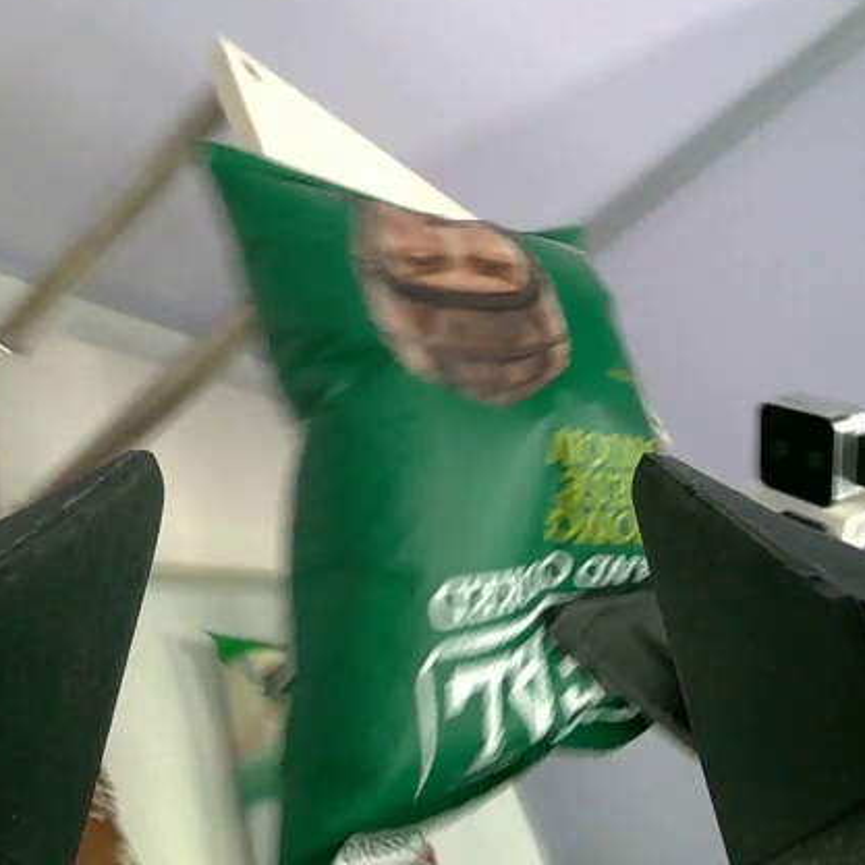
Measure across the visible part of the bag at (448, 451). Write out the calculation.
Physical size ≈ 19.8 cm
Edges: (425, 215), (482, 795)
Apparent size = √((482 - 425)² + (795 - 215)²) = 583 px
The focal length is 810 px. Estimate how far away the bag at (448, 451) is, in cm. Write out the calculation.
Distance = focal length · physical size / apparent size = 810 · 19.8 / 583 = 27.5 cm
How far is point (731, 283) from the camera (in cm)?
92.2
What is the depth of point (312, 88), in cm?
71.5
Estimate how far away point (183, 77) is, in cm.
65.9
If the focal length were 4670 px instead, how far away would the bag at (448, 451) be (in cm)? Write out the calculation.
Distance = focal length · physical size / apparent size = 4670 · 19.8 / 583 = 158.6 cm
